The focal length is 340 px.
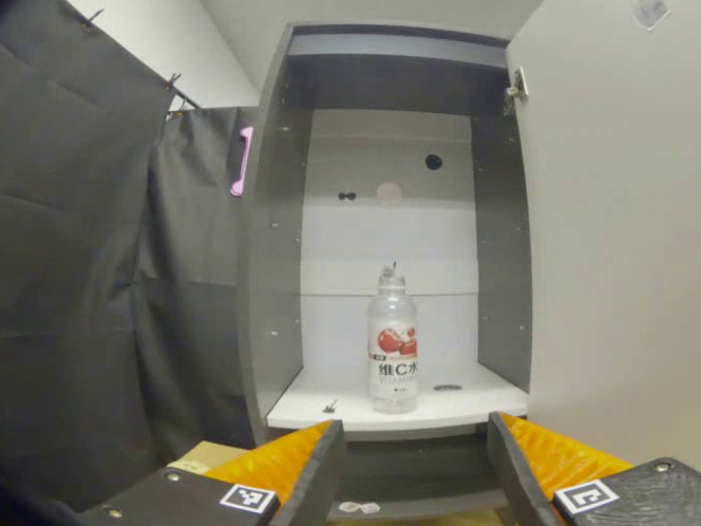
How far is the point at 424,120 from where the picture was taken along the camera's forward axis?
2.221ft

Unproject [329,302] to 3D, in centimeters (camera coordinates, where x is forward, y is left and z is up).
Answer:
(64.5, 4.1, -8.6)

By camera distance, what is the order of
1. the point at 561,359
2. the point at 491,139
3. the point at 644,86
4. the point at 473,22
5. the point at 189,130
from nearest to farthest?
the point at 644,86 < the point at 561,359 < the point at 491,139 < the point at 189,130 < the point at 473,22

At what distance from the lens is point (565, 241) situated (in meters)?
0.296

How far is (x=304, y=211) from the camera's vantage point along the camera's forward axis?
665mm

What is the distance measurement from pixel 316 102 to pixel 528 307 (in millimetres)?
605

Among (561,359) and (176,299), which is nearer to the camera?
(561,359)

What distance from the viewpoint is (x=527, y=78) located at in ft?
1.128

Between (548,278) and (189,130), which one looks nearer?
(548,278)

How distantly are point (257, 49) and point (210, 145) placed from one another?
1.789m

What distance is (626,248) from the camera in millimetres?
201

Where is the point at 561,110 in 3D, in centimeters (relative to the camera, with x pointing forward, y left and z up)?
(28.0, -22.4, 19.0)

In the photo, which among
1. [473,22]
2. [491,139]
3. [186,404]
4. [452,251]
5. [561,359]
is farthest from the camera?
[473,22]

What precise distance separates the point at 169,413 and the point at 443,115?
4.154 feet

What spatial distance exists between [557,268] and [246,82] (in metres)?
3.109

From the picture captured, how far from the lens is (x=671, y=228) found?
0.149m

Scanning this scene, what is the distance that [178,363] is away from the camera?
92.2 cm

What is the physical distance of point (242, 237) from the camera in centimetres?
37.9

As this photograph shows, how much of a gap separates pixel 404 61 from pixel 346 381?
606mm

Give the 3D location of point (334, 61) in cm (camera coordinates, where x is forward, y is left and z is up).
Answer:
(44.9, 4.1, 35.8)

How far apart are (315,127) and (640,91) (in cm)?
63.4

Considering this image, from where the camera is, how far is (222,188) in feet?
3.696

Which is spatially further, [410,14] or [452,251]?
[410,14]
